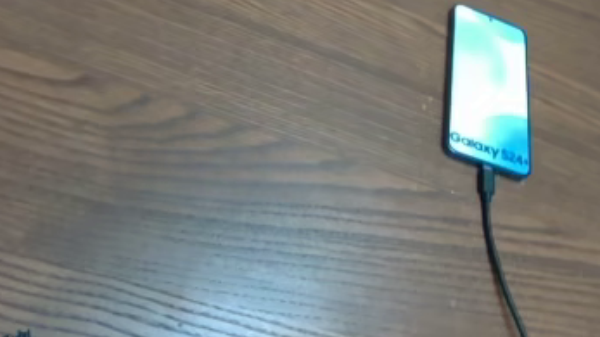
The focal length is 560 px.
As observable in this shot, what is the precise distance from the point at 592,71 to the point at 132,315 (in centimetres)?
46.7

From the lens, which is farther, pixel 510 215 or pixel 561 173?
pixel 561 173

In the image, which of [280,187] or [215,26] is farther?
[215,26]

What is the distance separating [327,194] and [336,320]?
0.08 metres

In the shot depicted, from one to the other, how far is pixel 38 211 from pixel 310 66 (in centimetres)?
21.1

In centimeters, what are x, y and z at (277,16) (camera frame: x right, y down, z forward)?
(-1.7, -11.5, 42.9)

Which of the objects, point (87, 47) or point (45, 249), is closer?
point (45, 249)

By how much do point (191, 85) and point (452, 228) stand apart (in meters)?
0.21

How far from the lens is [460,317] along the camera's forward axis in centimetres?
36.8

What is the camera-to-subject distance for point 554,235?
0.43m

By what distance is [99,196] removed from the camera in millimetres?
326

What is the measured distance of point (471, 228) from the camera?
40.2 cm

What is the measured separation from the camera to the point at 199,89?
0.38 m

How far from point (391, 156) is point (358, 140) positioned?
2.7 cm

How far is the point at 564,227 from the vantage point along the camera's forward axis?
43.3 centimetres

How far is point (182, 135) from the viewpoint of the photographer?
36.0 centimetres

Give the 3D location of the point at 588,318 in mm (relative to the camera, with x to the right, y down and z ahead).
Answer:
(211, 110, 402)

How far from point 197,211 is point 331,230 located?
86 mm

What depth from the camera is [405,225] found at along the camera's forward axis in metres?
0.39

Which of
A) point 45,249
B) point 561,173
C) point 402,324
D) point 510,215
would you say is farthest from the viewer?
point 561,173

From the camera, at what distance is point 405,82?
44.4 centimetres

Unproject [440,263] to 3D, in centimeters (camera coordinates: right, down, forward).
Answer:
(9.6, 6.5, 38.1)

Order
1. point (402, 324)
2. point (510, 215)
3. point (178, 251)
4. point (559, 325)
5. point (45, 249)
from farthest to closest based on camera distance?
point (510, 215) → point (559, 325) → point (402, 324) → point (178, 251) → point (45, 249)
